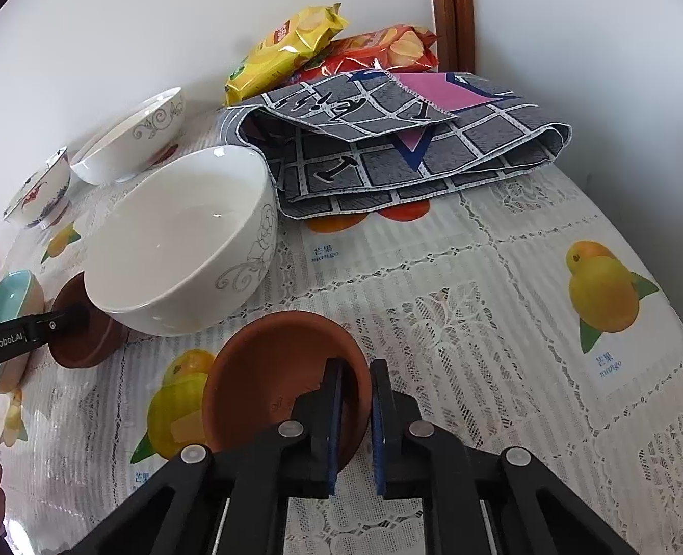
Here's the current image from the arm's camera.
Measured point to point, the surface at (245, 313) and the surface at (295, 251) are 1.9 in apart.
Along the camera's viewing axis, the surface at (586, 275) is 5.6 in out.
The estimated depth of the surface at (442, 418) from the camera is 4.6 in.
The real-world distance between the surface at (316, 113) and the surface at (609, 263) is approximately 9.8 in.
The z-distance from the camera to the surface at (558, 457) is 3.7 in.
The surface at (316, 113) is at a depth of 9.5 in.
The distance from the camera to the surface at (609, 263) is 5.6 in.
